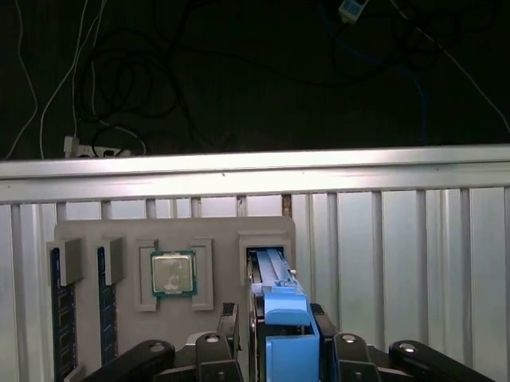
1. Which direction, left or right, must x grow across the image so that the processor chip @ x=173, y=273 gets a smaller x than the disk?
right
2. Suppose the processor chip @ x=173, y=273 gets nudged to the left in the picture; would it end up more centred?
no
